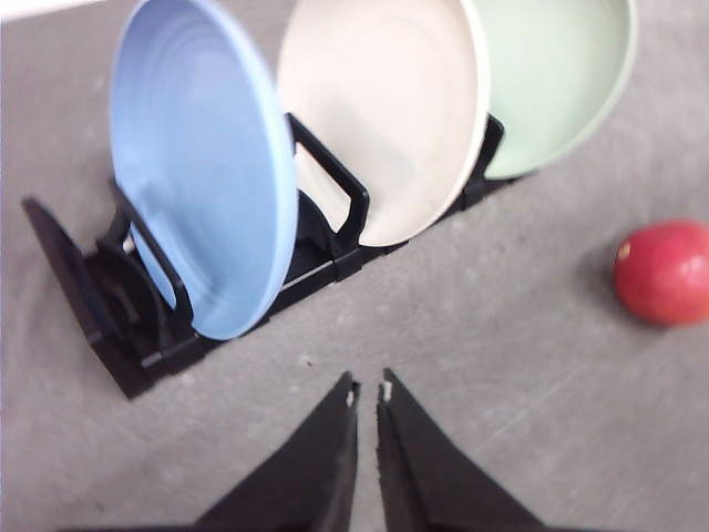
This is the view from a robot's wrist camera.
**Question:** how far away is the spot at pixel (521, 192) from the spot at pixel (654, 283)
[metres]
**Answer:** It's about 0.156 m.

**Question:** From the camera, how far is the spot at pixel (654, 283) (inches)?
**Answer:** Its depth is about 14.2 in.

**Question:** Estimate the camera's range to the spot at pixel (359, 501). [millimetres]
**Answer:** About 302 mm from the camera.

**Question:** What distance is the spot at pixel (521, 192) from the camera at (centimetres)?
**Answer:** Around 47.9 cm.

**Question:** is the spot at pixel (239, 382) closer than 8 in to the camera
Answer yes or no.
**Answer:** no

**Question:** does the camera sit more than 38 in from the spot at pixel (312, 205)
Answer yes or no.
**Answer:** no

